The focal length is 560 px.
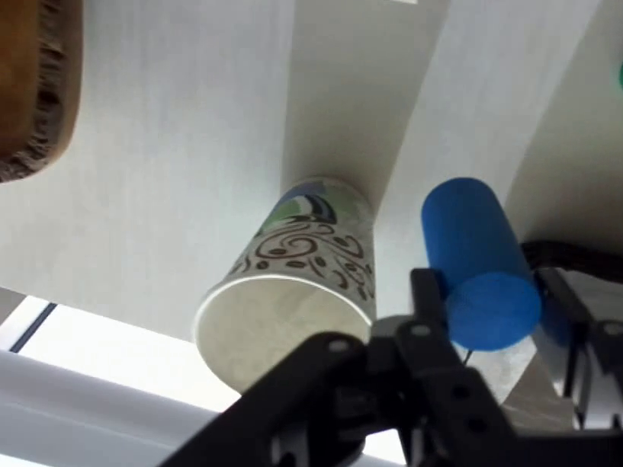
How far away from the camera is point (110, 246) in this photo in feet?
1.301

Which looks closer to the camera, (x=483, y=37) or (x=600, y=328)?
(x=600, y=328)

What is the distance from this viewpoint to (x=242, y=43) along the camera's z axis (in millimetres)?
300

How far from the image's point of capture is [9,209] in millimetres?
393

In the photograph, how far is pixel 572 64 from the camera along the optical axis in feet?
0.891

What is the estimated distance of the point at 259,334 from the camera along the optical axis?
0.882 ft

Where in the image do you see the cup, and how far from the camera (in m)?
[316,242], 0.264 m

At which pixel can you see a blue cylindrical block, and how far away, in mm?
(469,235), 163 mm

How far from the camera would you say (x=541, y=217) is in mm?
323

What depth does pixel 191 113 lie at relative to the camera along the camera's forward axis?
32.8 centimetres

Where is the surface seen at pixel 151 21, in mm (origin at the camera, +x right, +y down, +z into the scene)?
(-81, -109, 304)

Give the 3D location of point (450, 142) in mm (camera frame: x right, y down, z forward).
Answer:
(78, -51, 308)

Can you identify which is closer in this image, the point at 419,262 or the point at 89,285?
the point at 419,262

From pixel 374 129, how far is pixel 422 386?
0.762 ft

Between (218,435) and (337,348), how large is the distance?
0.032 m

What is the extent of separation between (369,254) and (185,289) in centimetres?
16.8

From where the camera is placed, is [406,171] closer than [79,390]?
Yes

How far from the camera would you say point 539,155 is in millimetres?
302

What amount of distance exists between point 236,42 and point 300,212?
0.310 feet
